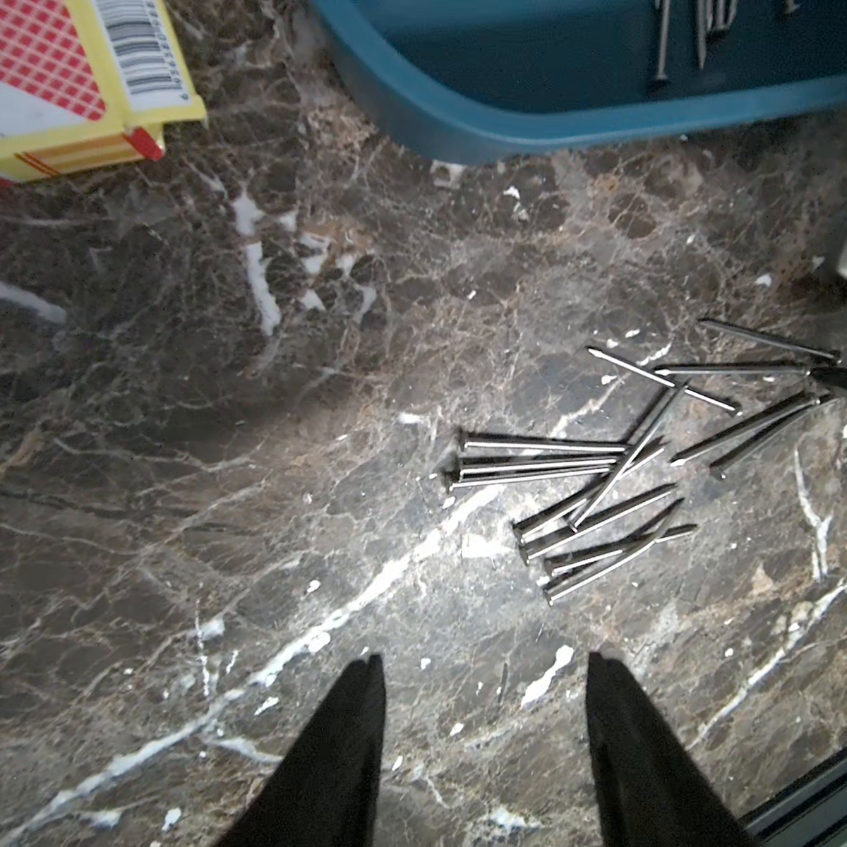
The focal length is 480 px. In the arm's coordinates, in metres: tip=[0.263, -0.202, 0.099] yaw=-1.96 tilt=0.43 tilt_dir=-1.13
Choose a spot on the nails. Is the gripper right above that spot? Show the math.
Nails: at (591, 485)
Where the gripper would land: (421, 521)
Gap right in the image ≈ 0.070 m
Gap up in the image ≈ 0.007 m
Image right, in the arm's axes = (cos(yaw), sin(yaw)) = (cos(-1.96), sin(-1.96)) = (-0.379, -0.925)
Image up, in the arm's axes = (-sin(yaw), cos(yaw)) = (0.925, -0.379)
Move = gap right * image right + gap up * image up = 0.070 * (-0.379, -0.925) + 0.007 * (0.925, -0.379) = (-0.020, -0.067) m
Target = tip + move = (0.263, -0.202) + (-0.020, -0.067) = (0.243, -0.269) m
Length of the move = sqrt((-0.020)^2 + (-0.067)^2) = 0.070 m
Lined up (within 0.02 m)? 0.070 >= 0.02, so no
